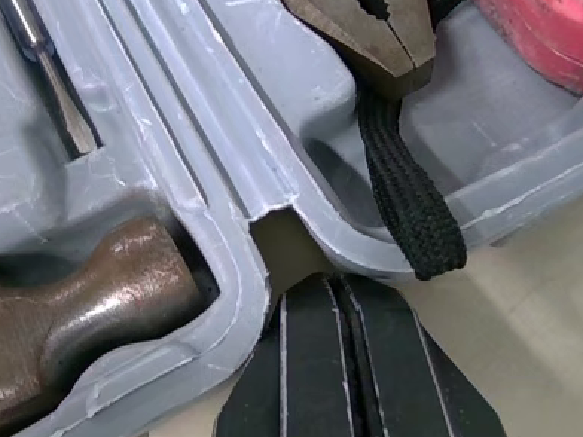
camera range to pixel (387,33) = 10.0cm.
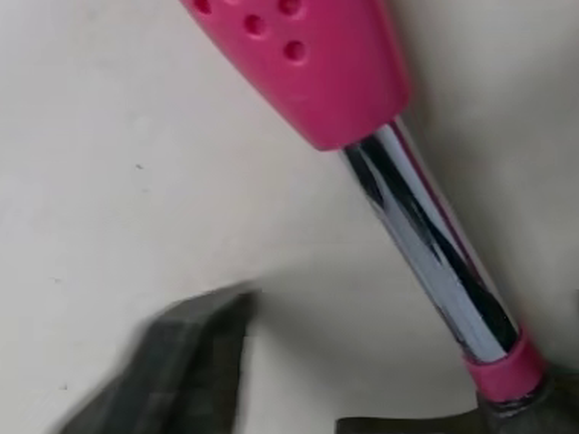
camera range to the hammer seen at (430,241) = 8.5cm.
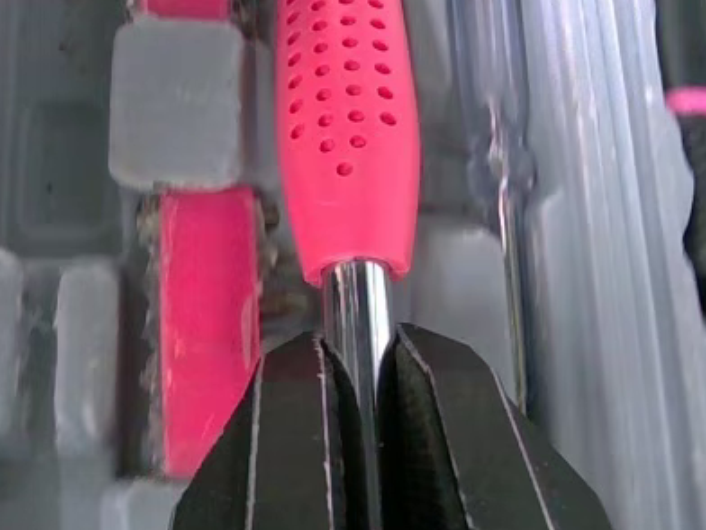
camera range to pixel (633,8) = 13.9cm.
